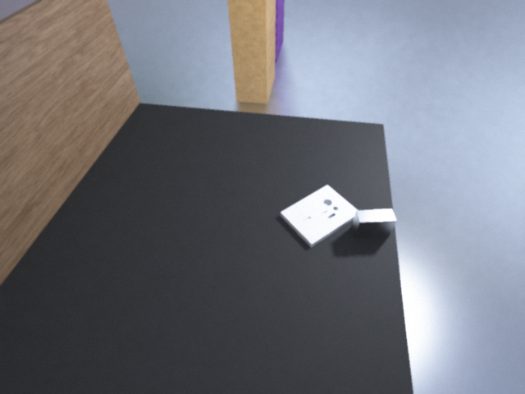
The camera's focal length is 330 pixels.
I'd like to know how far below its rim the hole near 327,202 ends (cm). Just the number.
1.5
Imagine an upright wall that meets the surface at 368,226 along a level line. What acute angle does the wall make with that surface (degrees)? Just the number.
1
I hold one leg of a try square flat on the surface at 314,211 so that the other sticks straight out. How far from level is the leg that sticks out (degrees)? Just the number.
90
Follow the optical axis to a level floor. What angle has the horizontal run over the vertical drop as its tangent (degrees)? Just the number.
42
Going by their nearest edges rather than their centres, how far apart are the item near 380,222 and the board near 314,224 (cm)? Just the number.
1.7
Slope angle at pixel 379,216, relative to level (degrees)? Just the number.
0
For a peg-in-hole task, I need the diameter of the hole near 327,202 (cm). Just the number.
3.1
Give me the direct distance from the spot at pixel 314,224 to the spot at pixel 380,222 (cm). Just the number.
19.4
